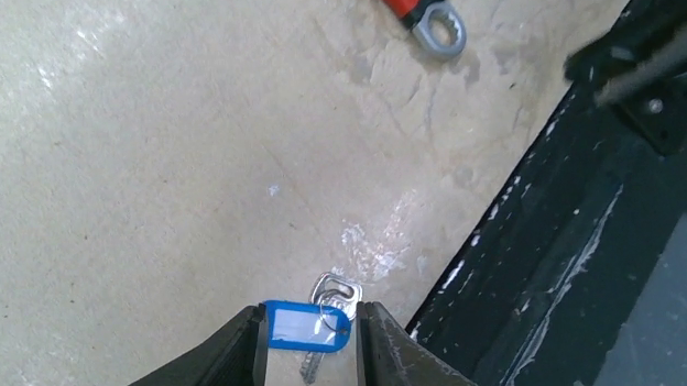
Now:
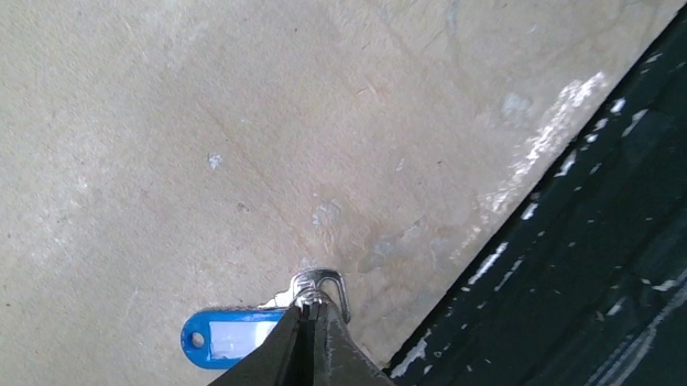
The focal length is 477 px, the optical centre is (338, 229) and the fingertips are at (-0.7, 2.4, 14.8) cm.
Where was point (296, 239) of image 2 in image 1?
[329, 252]
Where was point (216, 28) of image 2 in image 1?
[281, 98]
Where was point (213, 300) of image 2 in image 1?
[262, 297]
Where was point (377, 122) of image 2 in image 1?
[384, 174]
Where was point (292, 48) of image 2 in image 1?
[332, 119]
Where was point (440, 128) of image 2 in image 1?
[422, 182]
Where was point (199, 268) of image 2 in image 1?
[254, 272]
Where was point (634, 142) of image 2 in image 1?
[526, 202]
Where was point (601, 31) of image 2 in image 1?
[504, 137]
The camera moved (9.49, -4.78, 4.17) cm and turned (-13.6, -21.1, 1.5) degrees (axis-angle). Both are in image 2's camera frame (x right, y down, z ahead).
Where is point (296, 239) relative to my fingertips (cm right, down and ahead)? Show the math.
Same point in image 1: (329, 252)
Lens distortion: small
With the camera's turn undone = (329, 252) rotated by (13.6, 21.1, -1.5) degrees = (513, 132)
Parallax in x = 513 - 296 = 217 px
Pixels from centre = 513 - 338 = 175 px
Depth = (focal length · move right - pixels from centre · move ahead) / parallax = (477 · 9.49 - 175 · 4.17) / 217 = (4526.73 - 729.75) / 217 = 3796.98 / 217 = 17.5 cm
Right of the camera = (x - centre x) · depth / focal length = (296 - 338) · 17.5 / 477 = -1.5 cm
Down from the camera = (y - centre y) · depth / focal length = (239 - 229) · 17.5 / 477 = 0.4 cm
From the fingertips = (right, down, depth) - fingertips = (-1.5, 0.4, 17.5) - (-0.7, 2.4, 14.8) = (-0.8, -2.0, 2.7) cm
Between the fingers? no
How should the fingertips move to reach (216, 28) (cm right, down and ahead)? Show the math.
Same point in image 1: (281, 98)
Lens distortion: small
With the camera's turn undone = (281, 98) rotated by (13.6, 21.1, -1.5) degrees = (458, -42)
Parallax in x = 458 - 216 = 242 px
Pixels from centre = 458 - 338 = 120 px
Depth = (focal length · move right - pixels from centre · move ahead) / parallax = (477 · 9.49 - 120 · 4.17) / 242 = (4526.73 - 500.4) / 242 = 4026.33 / 242 = 16.6 cm
Right of the camera = (x - centre x) · depth / focal length = (216 - 338) · 16.6 / 477 = -4.2 cm
Down from the camera = (y - centre y) · depth / focal length = (28 - 229) · 16.6 / 477 = -7.0 cm
From the fingertips = (right, down, depth) - fingertips = (-4.2, -7.0, 16.6) - (-0.7, 2.4, 14.8) = (-3.5, -9.4, 1.8) cm
Between the fingers? no
